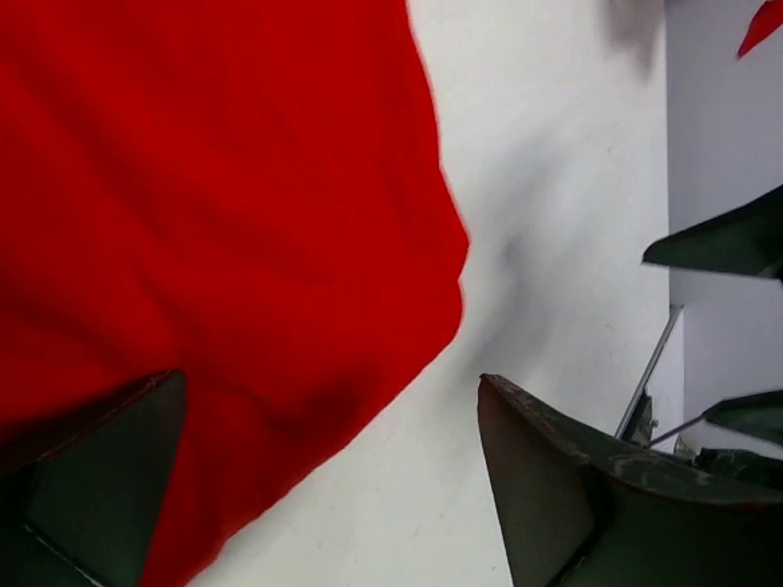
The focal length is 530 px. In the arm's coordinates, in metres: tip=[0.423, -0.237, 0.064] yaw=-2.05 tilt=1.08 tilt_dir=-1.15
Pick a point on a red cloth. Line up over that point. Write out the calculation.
Red cloth: at (192, 186)
Where the gripper would land: (248, 368)
Gap right in the image ≈ -0.021 m
Gap up in the image ≈ 0.057 m
Image right, in the arm's axes = (cos(yaw), sin(yaw)) = (cos(-2.05), sin(-2.05)) = (-0.461, -0.887)
Image up, in the arm's axes = (-sin(yaw), cos(yaw)) = (0.887, -0.461)
Move = gap right × image right + gap up × image up = -0.021 × (-0.461, -0.887) + 0.057 × (0.887, -0.461) = (0.060, -0.008) m
Target = tip + move = (0.423, -0.237) + (0.060, -0.008) = (0.483, -0.245) m
Distance to move = √(0.060² + (-0.008)²) = 0.061 m
Lined up already (within 0.02 m)? 0.061 ≥ 0.02, so no
